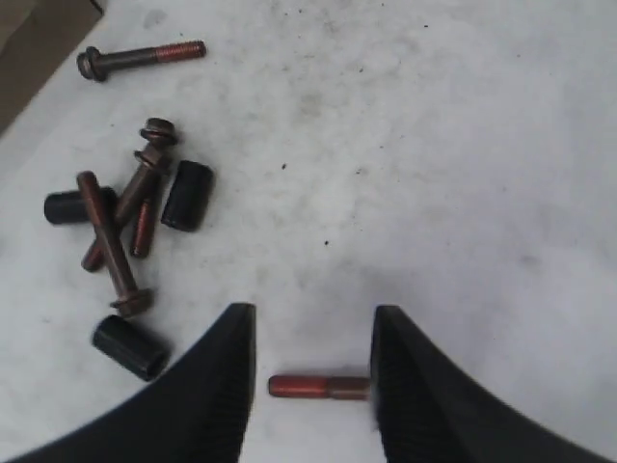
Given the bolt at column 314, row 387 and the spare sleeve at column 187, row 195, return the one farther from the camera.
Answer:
spare sleeve
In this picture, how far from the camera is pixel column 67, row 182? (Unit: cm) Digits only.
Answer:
27.2
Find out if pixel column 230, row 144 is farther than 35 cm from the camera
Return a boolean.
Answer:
False
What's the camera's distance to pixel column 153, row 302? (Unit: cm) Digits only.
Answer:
24.1
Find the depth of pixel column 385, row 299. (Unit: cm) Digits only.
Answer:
22.0
